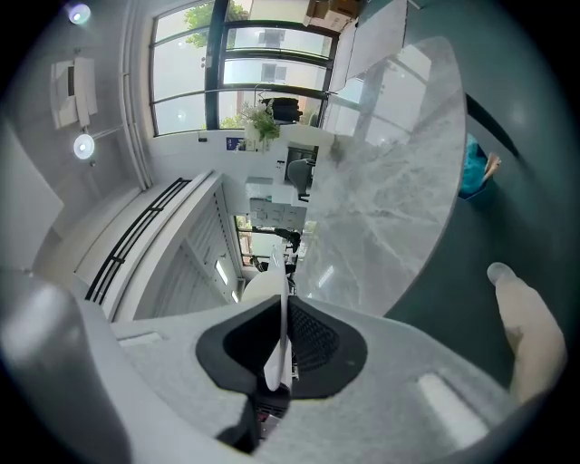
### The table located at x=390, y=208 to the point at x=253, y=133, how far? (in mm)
478 mm

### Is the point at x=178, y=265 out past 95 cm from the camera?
yep

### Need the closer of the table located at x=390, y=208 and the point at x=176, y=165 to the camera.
the table located at x=390, y=208

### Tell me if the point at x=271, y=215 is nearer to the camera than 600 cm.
yep

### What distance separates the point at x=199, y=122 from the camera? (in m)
2.454 m

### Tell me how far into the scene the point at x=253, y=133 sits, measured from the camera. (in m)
0.418 m

